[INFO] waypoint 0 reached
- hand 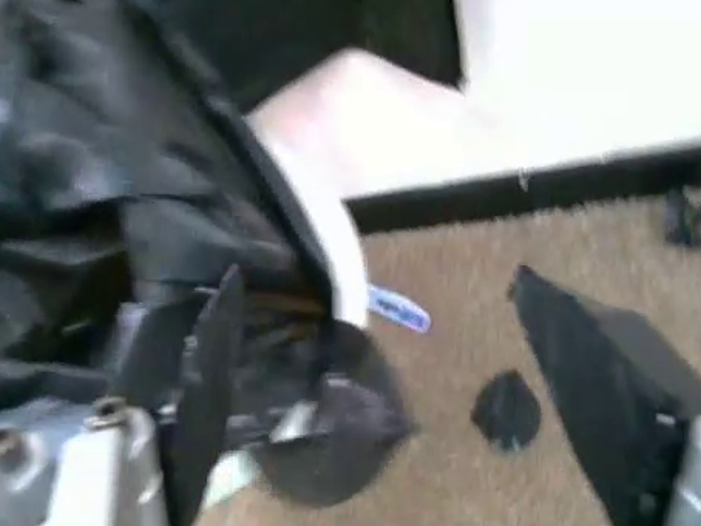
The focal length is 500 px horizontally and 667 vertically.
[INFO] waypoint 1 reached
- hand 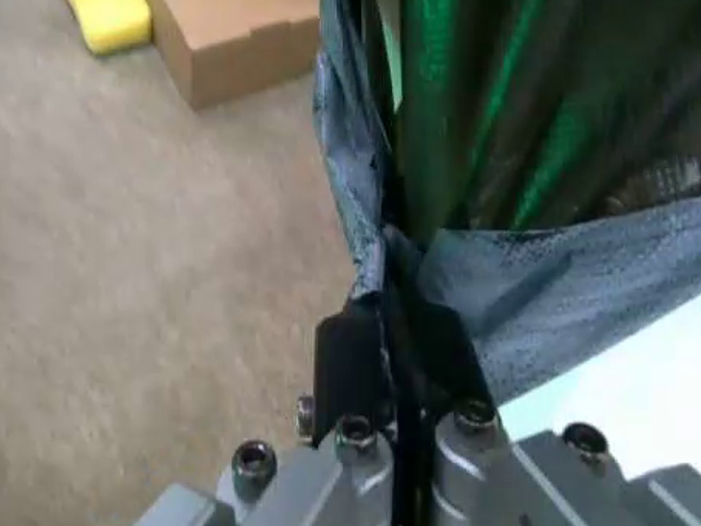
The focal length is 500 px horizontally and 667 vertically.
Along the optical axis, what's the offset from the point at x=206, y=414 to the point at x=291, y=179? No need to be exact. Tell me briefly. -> by 154 mm
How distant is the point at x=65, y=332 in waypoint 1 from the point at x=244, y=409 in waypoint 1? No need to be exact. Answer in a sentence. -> The distance is about 139 mm.
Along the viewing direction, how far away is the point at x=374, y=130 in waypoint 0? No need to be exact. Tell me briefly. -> Approximately 563 mm.
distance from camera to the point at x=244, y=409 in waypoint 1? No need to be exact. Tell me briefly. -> Somewhere near 378 mm.
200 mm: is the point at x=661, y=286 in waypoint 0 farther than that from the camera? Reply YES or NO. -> YES.
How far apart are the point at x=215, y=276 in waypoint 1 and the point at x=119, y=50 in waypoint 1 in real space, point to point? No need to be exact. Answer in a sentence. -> It's about 234 mm.
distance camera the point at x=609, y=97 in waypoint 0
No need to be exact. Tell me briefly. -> 474 mm, roughly.
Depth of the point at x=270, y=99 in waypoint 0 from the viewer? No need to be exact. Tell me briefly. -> Roughly 513 mm from the viewpoint.
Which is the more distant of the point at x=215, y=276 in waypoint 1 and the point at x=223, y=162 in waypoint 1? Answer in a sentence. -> The point at x=223, y=162 in waypoint 1 is more distant.
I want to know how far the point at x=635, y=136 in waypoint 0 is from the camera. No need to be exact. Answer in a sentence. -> The depth is 495 mm.
